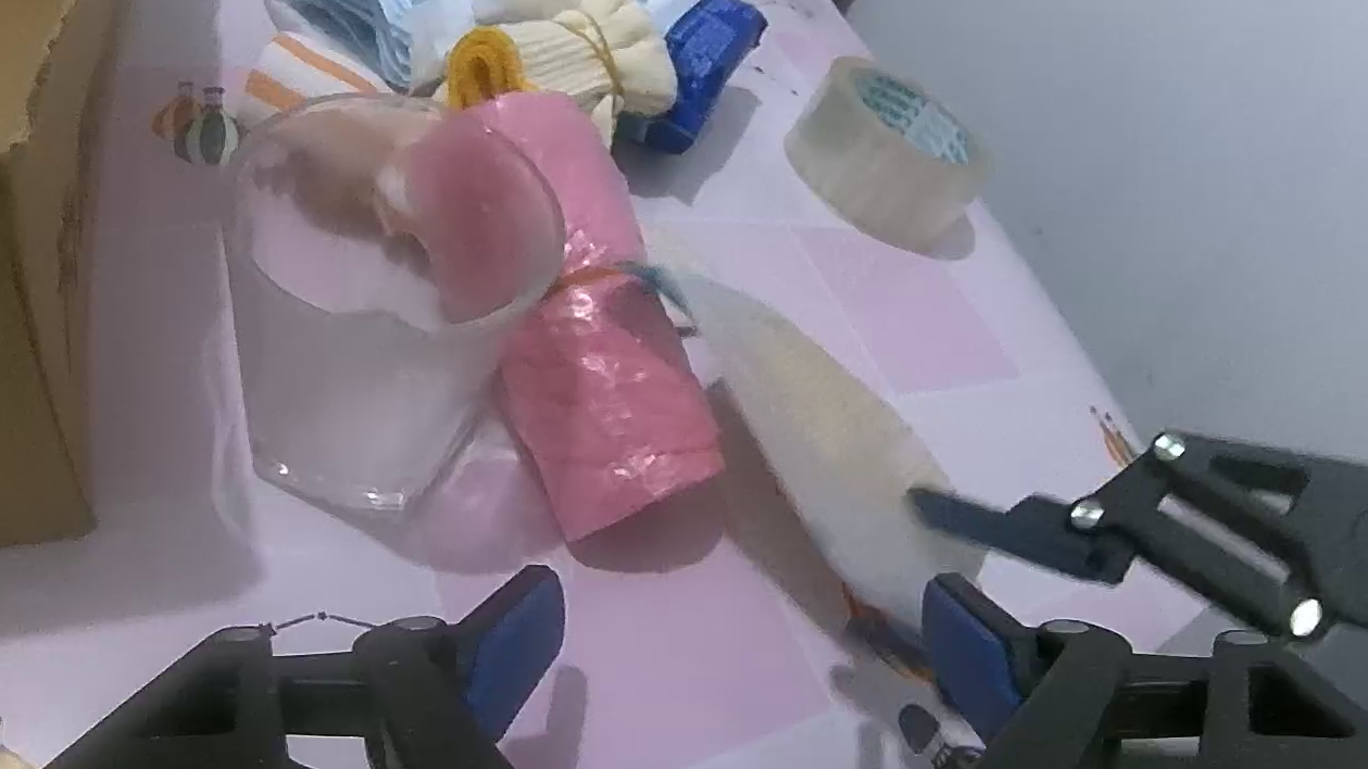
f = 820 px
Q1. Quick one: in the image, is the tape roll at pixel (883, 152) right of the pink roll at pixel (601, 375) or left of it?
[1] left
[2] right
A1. [2]

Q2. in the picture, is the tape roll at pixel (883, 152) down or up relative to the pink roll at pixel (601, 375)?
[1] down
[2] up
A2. [2]

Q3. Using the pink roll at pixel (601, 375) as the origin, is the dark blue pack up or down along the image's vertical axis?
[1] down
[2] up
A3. [2]

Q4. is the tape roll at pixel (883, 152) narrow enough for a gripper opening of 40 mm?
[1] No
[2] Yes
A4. [1]

